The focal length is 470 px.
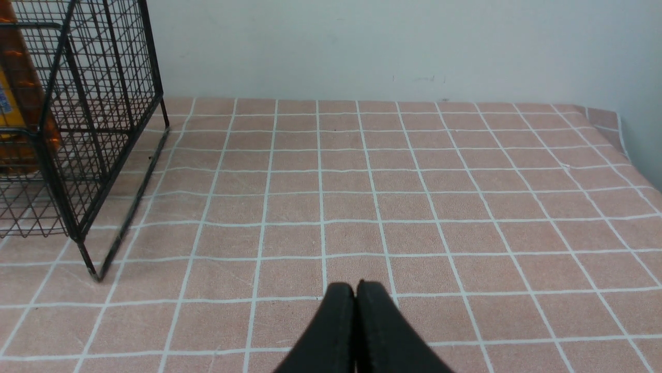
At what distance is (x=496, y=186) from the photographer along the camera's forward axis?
44.6cm

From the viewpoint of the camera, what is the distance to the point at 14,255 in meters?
0.362

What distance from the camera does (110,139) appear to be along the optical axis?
41.5 cm

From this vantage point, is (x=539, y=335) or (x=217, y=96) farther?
(x=217, y=96)

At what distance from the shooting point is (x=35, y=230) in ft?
1.262

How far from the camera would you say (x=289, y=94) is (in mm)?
578

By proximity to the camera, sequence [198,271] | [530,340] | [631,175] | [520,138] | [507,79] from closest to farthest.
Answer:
[530,340] < [198,271] < [631,175] < [520,138] < [507,79]

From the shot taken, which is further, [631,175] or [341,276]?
[631,175]

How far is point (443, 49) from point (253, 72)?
0.225 meters

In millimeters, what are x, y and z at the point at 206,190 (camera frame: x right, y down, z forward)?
(-125, -4, 434)

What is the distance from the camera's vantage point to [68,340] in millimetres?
305

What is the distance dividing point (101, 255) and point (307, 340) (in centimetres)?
33.1

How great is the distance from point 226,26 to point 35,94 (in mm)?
230

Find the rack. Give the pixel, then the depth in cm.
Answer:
(92, 134), 35.1 cm

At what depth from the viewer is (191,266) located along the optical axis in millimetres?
360

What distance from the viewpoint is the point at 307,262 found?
0.367 m

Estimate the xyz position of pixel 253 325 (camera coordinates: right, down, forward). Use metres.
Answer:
(-0.059, 0.088, 0.320)

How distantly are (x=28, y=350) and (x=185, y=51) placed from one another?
0.359 m
